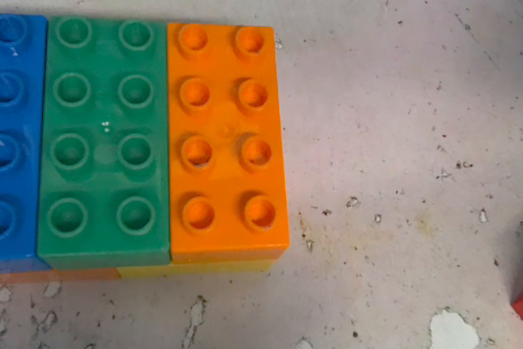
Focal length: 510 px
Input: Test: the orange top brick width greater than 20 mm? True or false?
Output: true
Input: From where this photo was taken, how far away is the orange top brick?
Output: 141 mm
